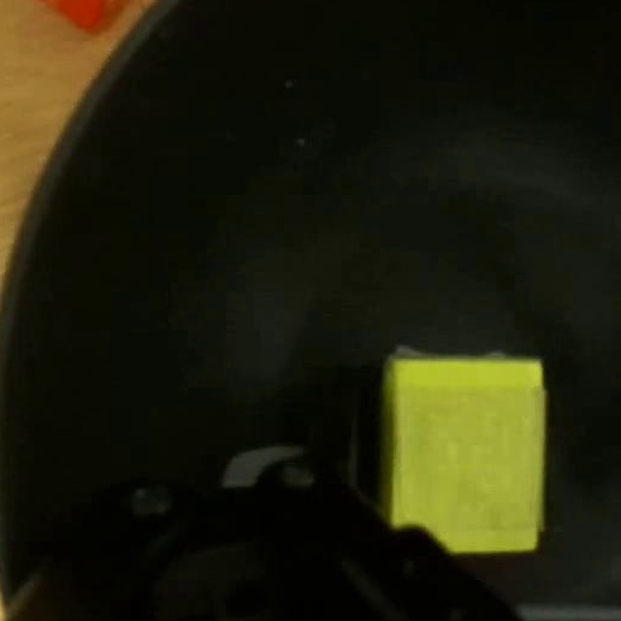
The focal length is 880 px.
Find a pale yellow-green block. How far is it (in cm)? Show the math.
Position in the image: (462, 415)
Edges: (383, 453), (544, 457)
Size in the image = sqrt((544 - 383)^2 + (457 - 453)^2) = 161 px
Real size ≈ 2.8 cm
Depth = focal length * real size / size in the image = 880 * 2.8 / 161 = 15.3 cm
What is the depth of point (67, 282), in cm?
12.5
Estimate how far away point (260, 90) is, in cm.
14.5
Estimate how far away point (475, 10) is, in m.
0.151
